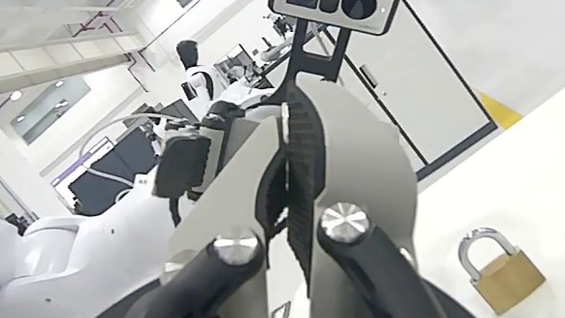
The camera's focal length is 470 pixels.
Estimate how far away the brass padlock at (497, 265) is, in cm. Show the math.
True size: about 4.0 cm
Opposite edges: (474, 284), (517, 249)
Size in pixels = sqrt((517 - 474)^2 + (284 - 249)^2) = 55 px
Depth = focal length * true size / size in pixels = 470 * 4.0 / 55 = 34.2 cm
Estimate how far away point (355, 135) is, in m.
0.100
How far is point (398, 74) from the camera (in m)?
2.032
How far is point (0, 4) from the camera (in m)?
4.972
